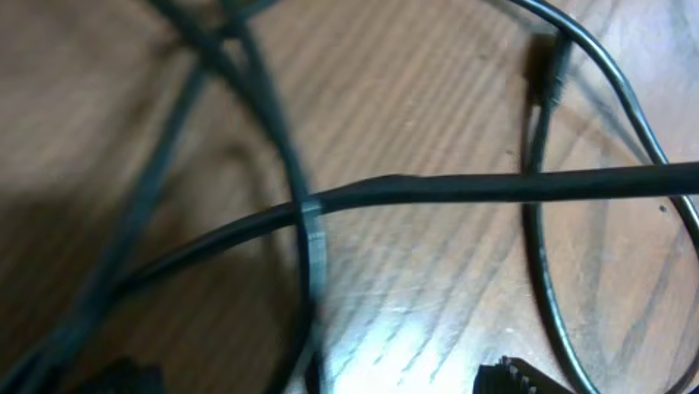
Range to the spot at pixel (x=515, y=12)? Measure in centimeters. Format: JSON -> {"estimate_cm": 17}
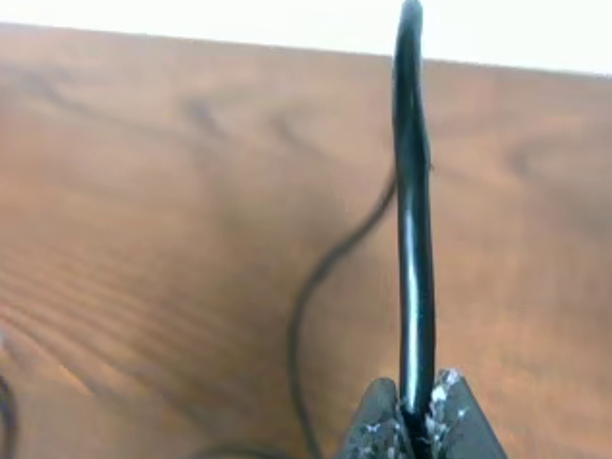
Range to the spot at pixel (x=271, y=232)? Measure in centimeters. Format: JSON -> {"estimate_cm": 48}
